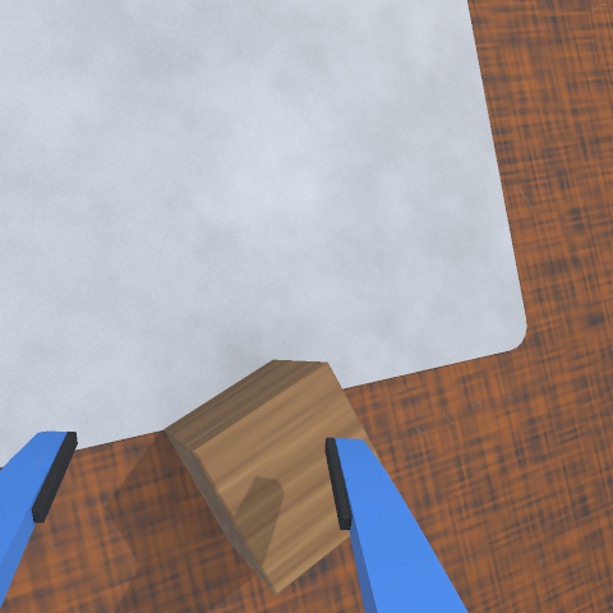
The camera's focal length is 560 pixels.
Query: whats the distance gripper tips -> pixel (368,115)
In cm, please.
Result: 17.7
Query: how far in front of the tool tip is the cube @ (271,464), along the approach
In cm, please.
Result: 1.6
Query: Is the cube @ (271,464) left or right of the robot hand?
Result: right
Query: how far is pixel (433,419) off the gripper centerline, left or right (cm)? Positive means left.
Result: -9.9
